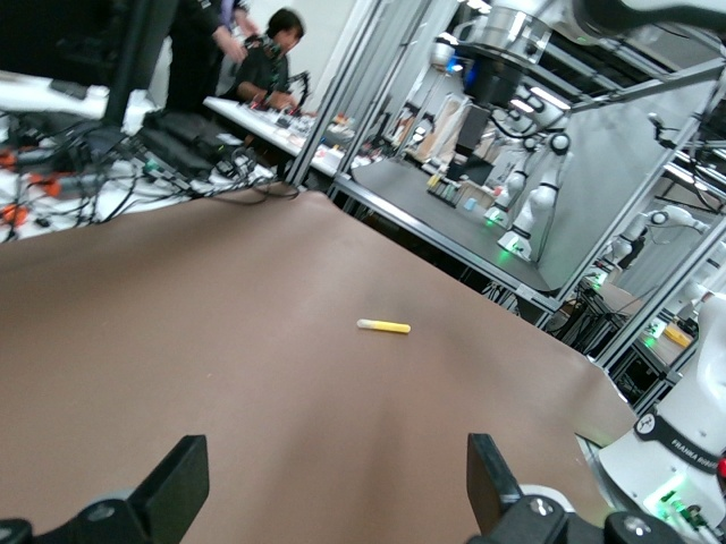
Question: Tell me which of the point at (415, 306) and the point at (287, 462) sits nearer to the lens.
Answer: The point at (287, 462)

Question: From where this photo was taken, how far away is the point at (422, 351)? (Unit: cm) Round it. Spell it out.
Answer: Eighty-seven centimetres

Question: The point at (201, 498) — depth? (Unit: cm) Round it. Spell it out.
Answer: Fourteen centimetres

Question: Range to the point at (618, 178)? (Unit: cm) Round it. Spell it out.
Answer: Two hundred twenty-four centimetres

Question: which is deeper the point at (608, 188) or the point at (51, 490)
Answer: The point at (608, 188)

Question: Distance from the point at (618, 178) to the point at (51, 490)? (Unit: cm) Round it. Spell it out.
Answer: Two hundred fifty-four centimetres

